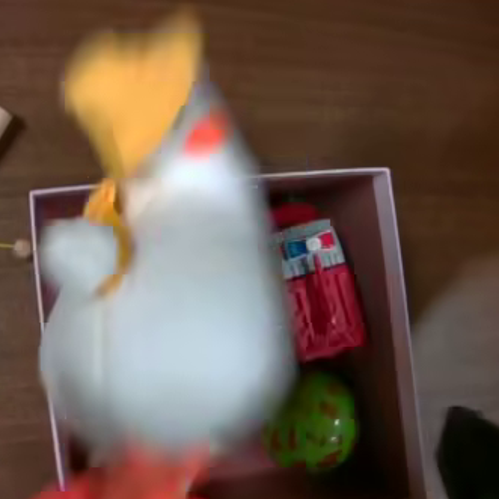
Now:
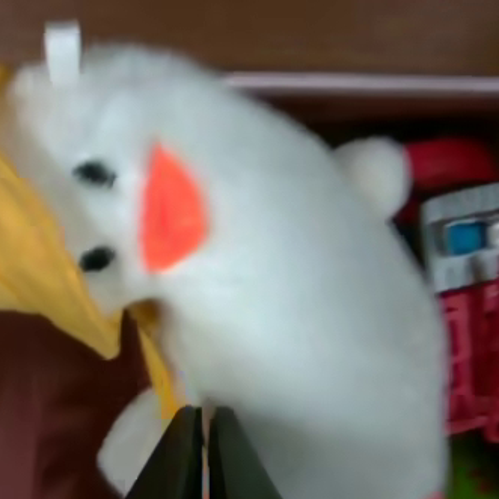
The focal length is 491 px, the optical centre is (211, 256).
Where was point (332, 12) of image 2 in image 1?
[248, 146]
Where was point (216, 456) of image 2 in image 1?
on the gripper
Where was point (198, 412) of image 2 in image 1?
on the gripper
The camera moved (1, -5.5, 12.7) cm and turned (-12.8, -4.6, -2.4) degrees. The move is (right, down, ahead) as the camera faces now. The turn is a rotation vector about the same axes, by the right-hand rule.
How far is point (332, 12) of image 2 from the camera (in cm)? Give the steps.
Match in image 1: (248, 146)
Lens distortion: small
Without the rotation = (248, 146) rotated by (12.8, 4.6, 2.4) degrees = (300, 23)
Parallax in x = 300 - 332 = -32 px
Pixels from centre = 300 - 211 = 89 px
Depth = (focal length · move right - pixels from centre · move ahead) / parallax = (491 · 1 - 89 · 12.7) / (-32) = (491 - 1130.3) / (-32) = -639.3 / (-32) = 20.0 cm
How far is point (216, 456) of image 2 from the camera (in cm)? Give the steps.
Match in image 1: it moves with the camera, so can't triangulate
Depth by eye ≈ 7.4 cm
